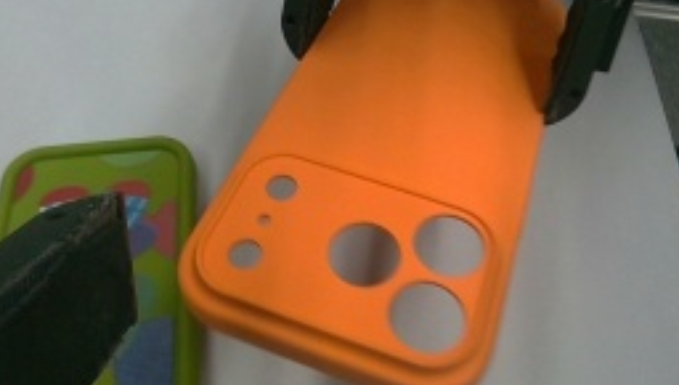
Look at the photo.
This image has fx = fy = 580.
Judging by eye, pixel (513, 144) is 0.164 m from the camera.
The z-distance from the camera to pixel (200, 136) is 0.264 m.
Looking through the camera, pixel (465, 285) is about 0.137 m away.
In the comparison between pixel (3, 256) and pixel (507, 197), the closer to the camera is pixel (3, 256).
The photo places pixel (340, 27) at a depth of 0.190 m.
